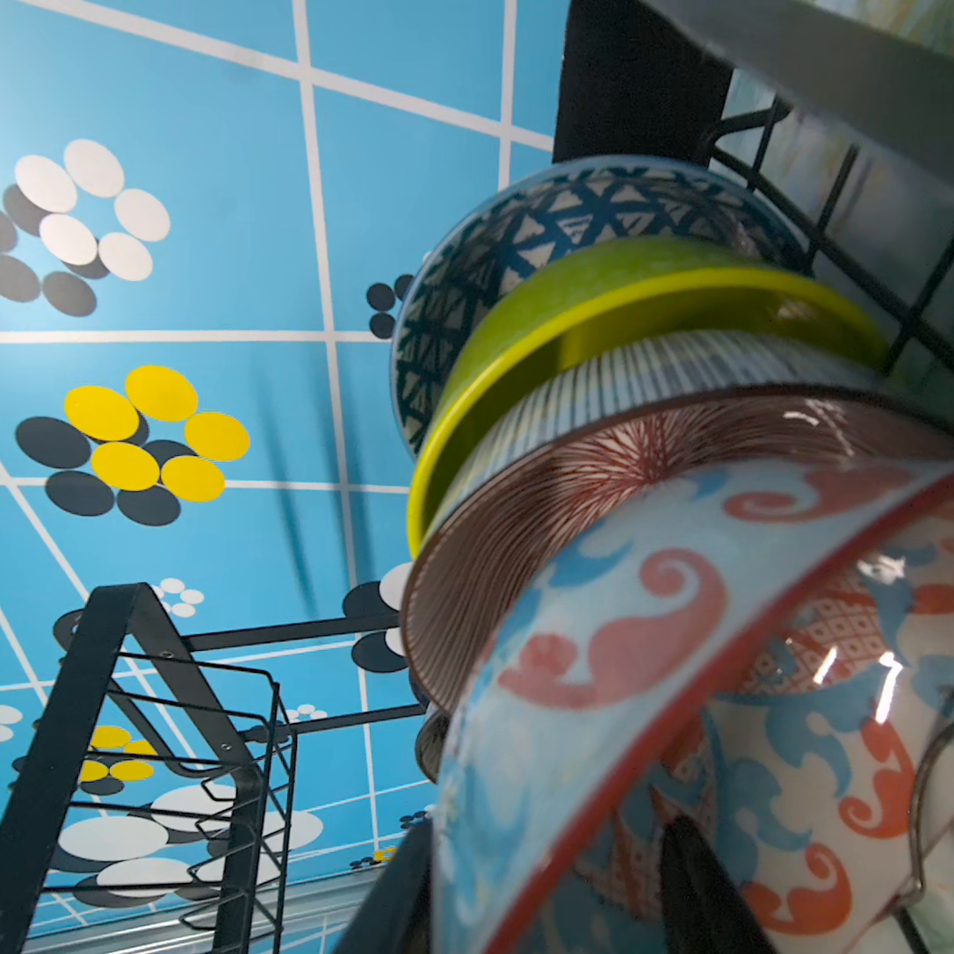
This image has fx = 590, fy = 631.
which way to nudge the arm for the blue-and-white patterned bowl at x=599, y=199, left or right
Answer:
Should be right.
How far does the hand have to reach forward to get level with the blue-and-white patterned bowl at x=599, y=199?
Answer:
7.6 cm more.
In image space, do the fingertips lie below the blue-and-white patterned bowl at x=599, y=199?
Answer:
Yes.
